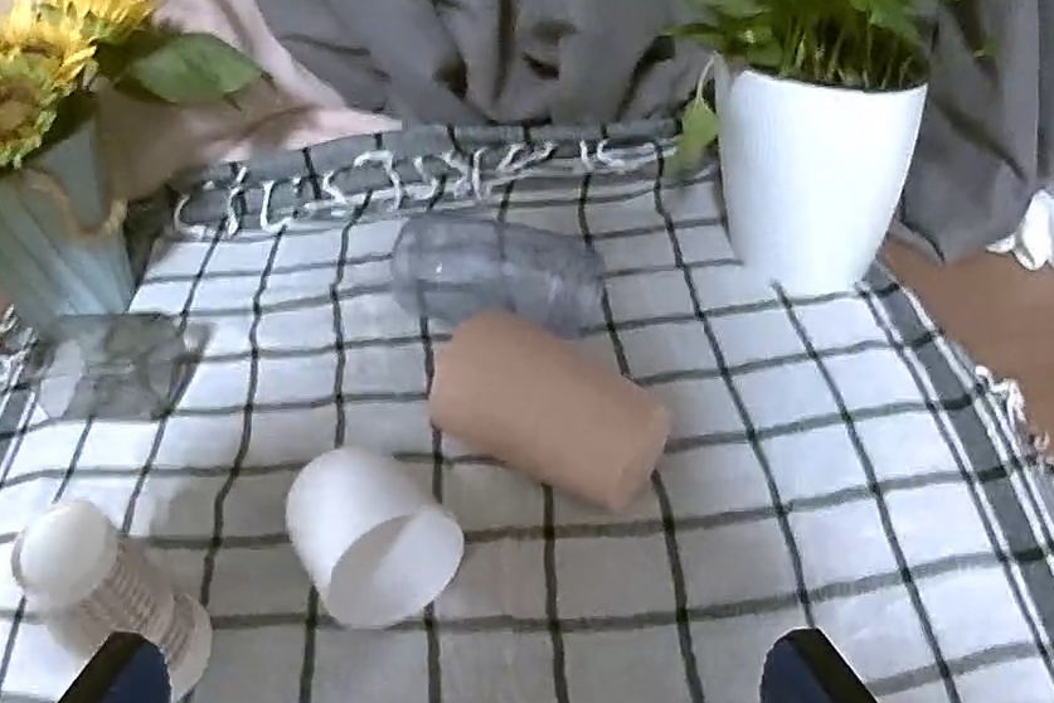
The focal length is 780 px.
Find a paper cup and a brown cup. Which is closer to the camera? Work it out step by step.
Paper cup: pixel (378, 547), depth: about 32.1 cm
Brown cup: pixel (518, 393), depth: about 36.6 cm
Depths: 32.1 < 36.6
Closer to the camera: paper cup
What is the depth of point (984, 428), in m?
0.371
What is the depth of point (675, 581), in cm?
34.6
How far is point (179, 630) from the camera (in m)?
0.332
